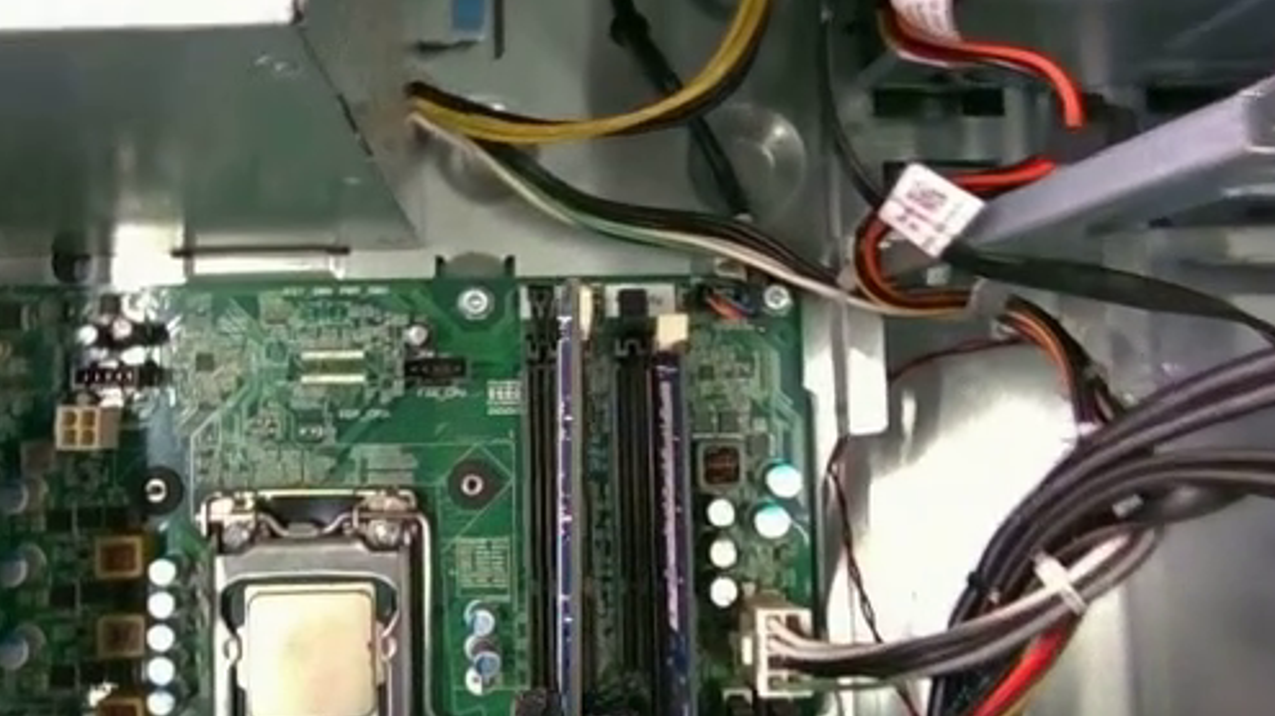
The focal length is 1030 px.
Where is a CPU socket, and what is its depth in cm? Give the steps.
Pixel: (318, 616)
Edge pixels: (212, 636), (421, 636)
Apparent span = 421 - 212 = 209 px
Physical span ~ 4.8 cm
Depth = focal length * physical span / apparent span = 1030 * 4.8 / 209 = 23.7 cm
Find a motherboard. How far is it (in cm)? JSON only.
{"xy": [181, 565], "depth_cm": 24.0}
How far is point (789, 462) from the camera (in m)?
0.24
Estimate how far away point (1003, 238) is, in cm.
17.1
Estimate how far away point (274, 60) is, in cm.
11.8
